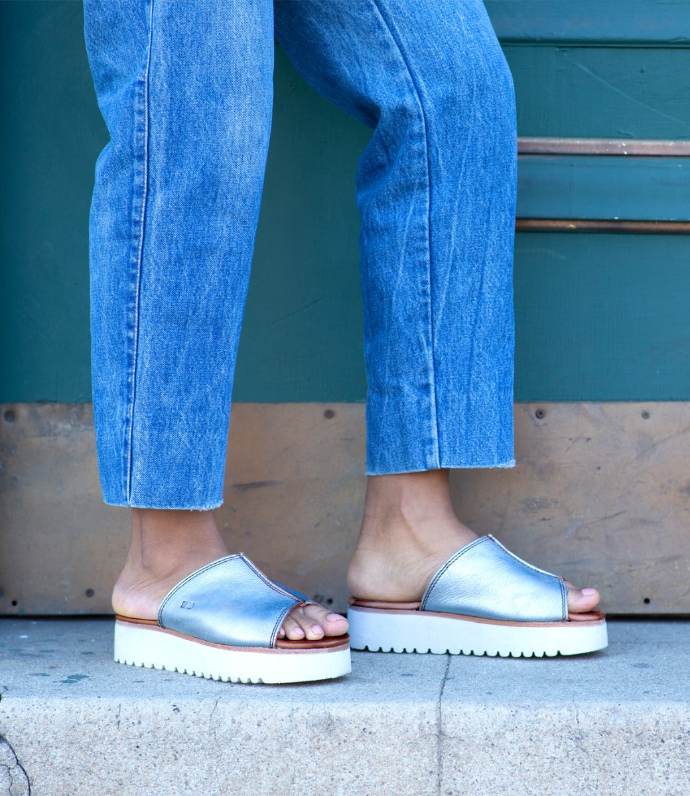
Operator: What is the depth value of the white platform sole at 470,634? Use metres. Format: JSON
Robot: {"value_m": 1.39}
Operator: Compared with the spot at pixel 48,266, is the brown leather midsole at 278,647 closer to the camera? Format: JSON
Robot: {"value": true}
Operator: Tell me the distance between the camera and the sandal upper strap at 495,586. Use metres. Format: JSON
Robot: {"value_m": 1.39}
Operator: Let me know the depth of the frayed denim hem at 444,466. Use metres. Format: JSON
Robot: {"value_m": 1.40}
Operator: what is distance of the spot at pixel 121,106 to the camera
Use metres. Format: JSON
Robot: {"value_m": 1.29}
Operator: What depth does the camera see the spot at pixel 468,251 at? Use metres. Format: JSON
Robot: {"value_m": 1.40}
Operator: Looking at this photo, what's the depth of the spot at pixel 162,41? Use metres. Format: JSON
Robot: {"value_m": 1.27}
